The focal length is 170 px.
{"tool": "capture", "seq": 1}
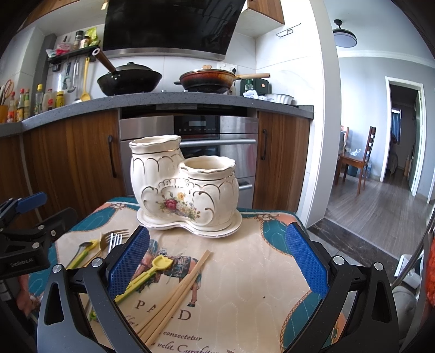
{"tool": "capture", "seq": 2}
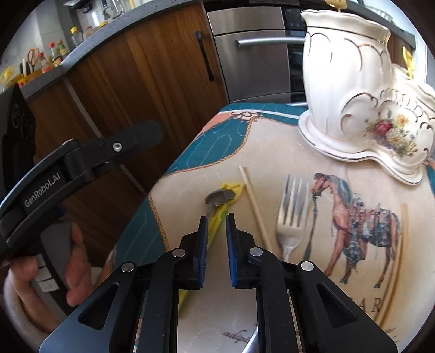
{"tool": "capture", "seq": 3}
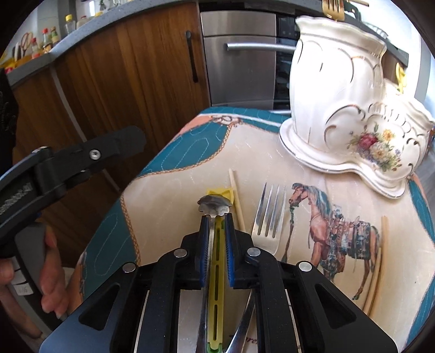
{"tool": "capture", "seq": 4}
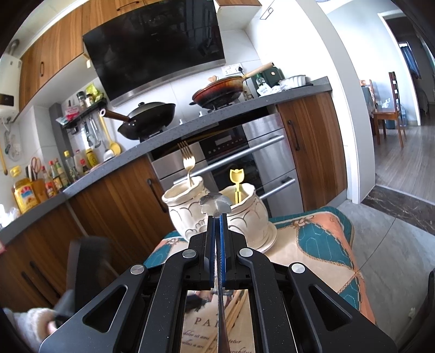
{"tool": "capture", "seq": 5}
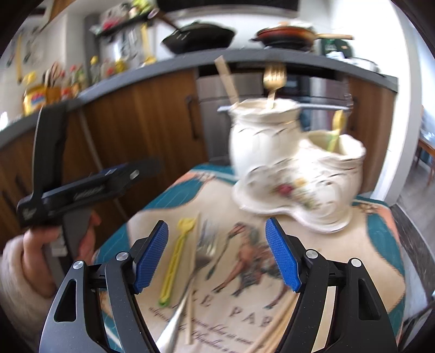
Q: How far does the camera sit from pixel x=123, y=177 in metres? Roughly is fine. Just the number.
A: 0.13
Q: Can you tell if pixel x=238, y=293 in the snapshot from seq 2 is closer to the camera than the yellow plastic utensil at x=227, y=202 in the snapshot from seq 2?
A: yes
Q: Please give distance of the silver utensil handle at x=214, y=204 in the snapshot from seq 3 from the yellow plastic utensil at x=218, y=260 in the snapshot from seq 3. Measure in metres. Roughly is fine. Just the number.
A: 0.04
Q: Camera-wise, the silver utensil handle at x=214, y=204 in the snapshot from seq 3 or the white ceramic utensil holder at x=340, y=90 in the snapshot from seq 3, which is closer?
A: white ceramic utensil holder
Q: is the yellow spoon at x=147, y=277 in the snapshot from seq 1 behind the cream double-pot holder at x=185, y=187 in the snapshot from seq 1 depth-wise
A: no
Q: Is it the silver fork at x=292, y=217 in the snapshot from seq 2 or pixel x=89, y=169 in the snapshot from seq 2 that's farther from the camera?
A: silver fork at x=292, y=217 in the snapshot from seq 2
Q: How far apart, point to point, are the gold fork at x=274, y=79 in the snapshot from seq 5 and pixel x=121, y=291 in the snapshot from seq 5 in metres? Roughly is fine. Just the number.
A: 0.27
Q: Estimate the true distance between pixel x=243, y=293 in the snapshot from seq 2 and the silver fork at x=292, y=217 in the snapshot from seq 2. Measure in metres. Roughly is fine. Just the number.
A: 0.07
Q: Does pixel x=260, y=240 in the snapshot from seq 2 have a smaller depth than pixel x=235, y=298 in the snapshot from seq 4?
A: yes
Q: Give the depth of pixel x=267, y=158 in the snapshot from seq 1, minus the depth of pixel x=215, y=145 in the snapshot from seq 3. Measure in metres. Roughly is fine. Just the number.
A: 0.62
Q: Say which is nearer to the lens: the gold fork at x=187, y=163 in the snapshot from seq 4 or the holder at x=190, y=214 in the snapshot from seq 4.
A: holder
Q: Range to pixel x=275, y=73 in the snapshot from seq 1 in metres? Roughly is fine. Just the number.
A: 1.05
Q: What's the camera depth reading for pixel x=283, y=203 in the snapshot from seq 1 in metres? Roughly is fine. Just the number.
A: 1.00
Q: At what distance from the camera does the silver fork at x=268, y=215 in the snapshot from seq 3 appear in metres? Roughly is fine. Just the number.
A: 0.14
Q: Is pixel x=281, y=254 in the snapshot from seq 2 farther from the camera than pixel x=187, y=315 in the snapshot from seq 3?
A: yes
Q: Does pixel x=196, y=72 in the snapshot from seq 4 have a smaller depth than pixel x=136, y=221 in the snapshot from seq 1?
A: no
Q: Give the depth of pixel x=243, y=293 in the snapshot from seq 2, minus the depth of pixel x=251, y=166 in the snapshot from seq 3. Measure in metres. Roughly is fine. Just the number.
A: -0.07
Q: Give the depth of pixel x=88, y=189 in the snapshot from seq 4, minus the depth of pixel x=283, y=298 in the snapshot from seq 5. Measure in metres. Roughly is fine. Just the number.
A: 0.43
